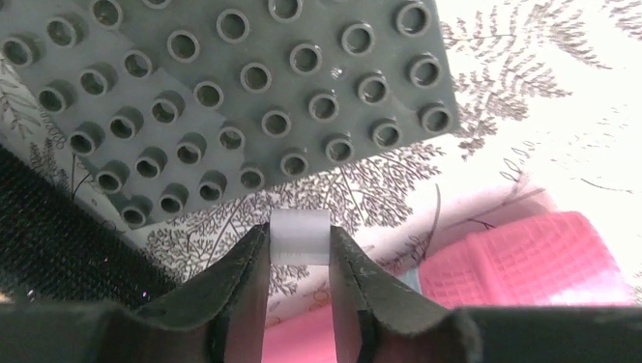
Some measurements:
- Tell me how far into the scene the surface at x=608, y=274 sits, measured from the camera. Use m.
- Approx. 0.131 meters.
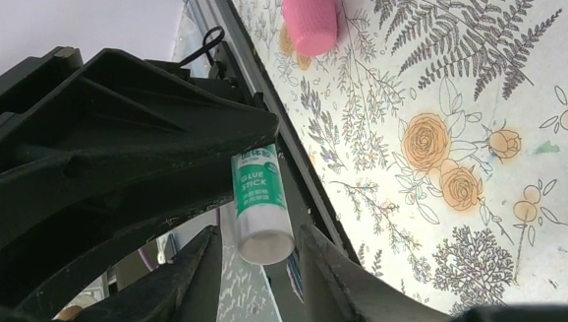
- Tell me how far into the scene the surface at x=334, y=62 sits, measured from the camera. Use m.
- Approx. 0.383 meters.
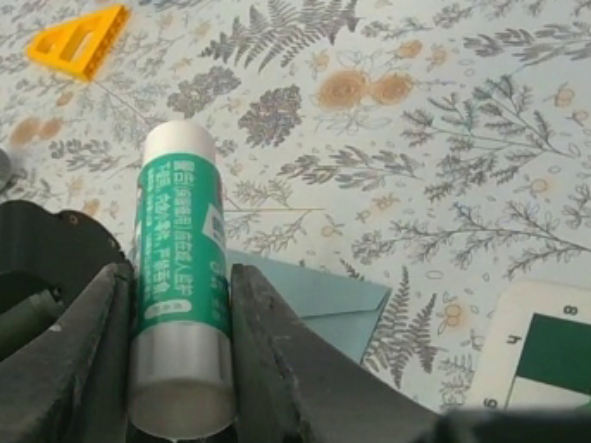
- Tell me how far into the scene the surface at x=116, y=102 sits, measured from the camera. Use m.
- Approx. 0.705 meters.
